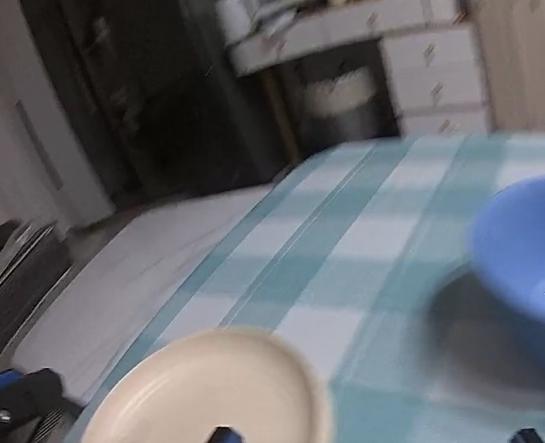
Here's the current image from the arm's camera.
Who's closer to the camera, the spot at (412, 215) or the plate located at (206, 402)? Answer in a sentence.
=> When the spot at (412, 215) and the plate located at (206, 402) are compared by distance to the camera, the closer is the plate located at (206, 402).
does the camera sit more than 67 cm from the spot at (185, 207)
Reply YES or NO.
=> YES
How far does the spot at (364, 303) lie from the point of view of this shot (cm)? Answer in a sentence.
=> The spot at (364, 303) appears at a camera distance of 32.5 cm.
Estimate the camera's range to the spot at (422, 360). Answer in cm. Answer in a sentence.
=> The spot at (422, 360) has a depth from the camera of 24.9 cm.
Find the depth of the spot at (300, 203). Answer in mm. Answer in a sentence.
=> From the viewpoint of this photo, the spot at (300, 203) is 555 mm away.
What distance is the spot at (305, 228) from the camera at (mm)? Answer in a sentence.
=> In this image, the depth of the spot at (305, 228) is roughly 488 mm.
